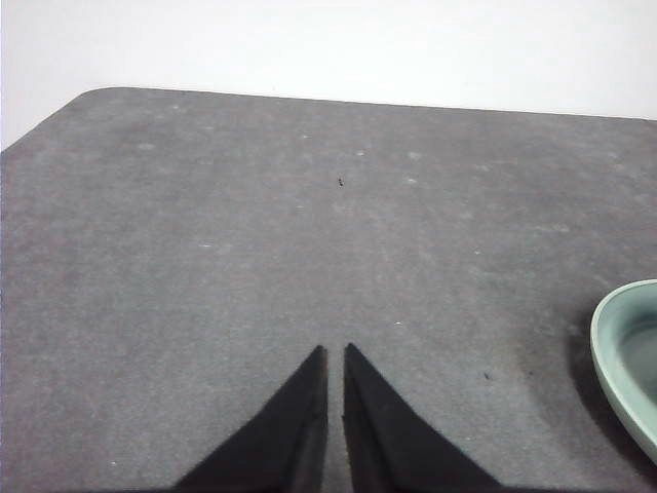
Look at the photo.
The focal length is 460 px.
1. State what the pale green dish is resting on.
The pale green dish is resting on a dark grey surface.
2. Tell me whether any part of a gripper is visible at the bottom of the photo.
Yes, it is
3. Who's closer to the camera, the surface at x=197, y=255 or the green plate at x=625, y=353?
The green plate at x=625, y=353
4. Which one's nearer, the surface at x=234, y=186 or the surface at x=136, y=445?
The surface at x=136, y=445
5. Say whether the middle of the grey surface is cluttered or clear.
Mostly clear
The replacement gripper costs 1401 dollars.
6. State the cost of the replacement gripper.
The replacement gripper costs 1401 dollars.
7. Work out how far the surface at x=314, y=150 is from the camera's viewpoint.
0.538 m
